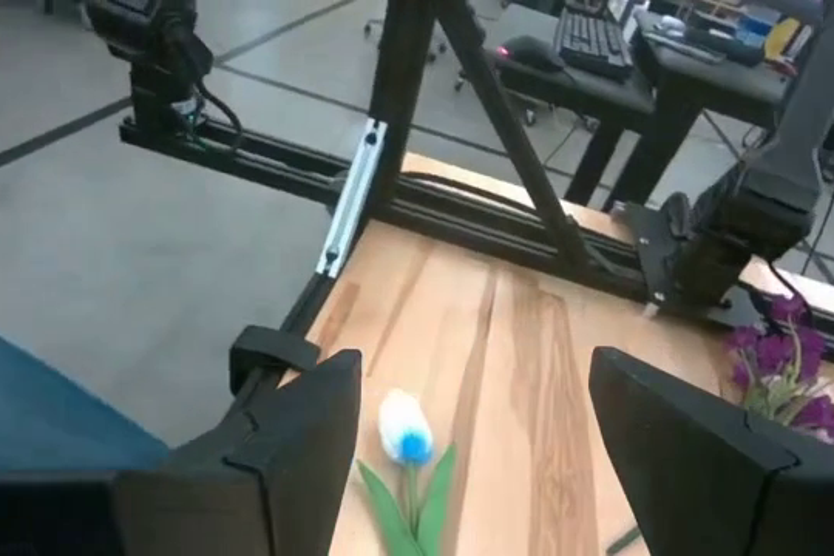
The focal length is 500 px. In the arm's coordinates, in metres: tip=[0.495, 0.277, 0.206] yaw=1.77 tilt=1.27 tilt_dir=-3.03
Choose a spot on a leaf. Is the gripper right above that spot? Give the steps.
Leaf: at (385, 508)
Going straight down, the gripper lands: below the image
Offset right in the image ≈ 0.018 m
Offset up in the image ≈ 0.075 m
Image right, in the arm's axes = (cos(yaw), sin(yaw)) = (cos(1.77), sin(1.77)) = (-0.198, 0.980)
Image up, in the arm's axes = (-sin(yaw), cos(yaw)) = (-0.980, -0.198)
Move = offset right × image right + offset up × image up = 0.018 × (-0.198, 0.980) + 0.075 × (-0.980, -0.198) = (-0.077, 0.003) m
Goal = tip + move = (0.495, 0.277) + (-0.077, 0.003) = (0.418, 0.280) m
Distance to move = √((-0.077)² + 0.003²) = 0.077 m
Lined up (within 0.02 m)? 0.077 ≥ 0.02, so no
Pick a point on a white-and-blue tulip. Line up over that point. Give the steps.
White-and-blue tulip: at (405, 431)
Going straight down, the gripper lands: below the image
Offset right in the image ≈ 0.025 m
Offset up in the image ≈ 0.118 m
Image right, in the arm's axes = (cos(yaw), sin(yaw)) = (cos(1.77), sin(1.77)) = (-0.198, 0.980)
Image up, in the arm's axes = (-sin(yaw), cos(yaw)) = (-0.980, -0.198)
Move = offset right × image right + offset up × image up = 0.025 × (-0.198, 0.980) + 0.118 × (-0.980, -0.198) = (-0.121, 0.001) m
Goal = tip + move = (0.495, 0.277) + (-0.121, 0.001) = (0.374, 0.278) m
Distance to move = √((-0.121)² + 0.001²) = 0.121 m
Lined up before the move (within 0.02 m)? 0.121 ≥ 0.02, so no
